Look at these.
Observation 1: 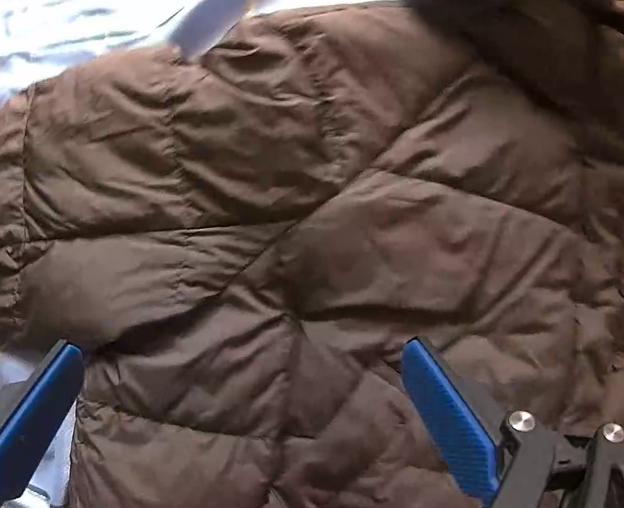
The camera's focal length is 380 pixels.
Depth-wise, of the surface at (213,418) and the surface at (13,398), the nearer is the surface at (13,398).
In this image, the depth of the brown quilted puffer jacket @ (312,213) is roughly 20.9 cm.
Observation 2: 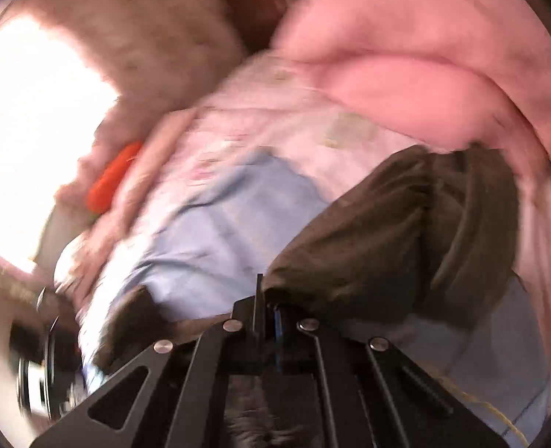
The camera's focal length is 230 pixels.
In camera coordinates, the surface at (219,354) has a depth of 6.5 cm.
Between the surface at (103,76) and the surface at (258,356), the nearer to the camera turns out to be the surface at (258,356).
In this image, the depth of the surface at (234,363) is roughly 6.7 cm.
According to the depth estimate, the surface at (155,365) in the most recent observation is 5.6 cm from the camera.
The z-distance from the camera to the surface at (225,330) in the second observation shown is 7.8 cm.
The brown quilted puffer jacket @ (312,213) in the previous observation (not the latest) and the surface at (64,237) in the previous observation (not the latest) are 14.7 cm apart.
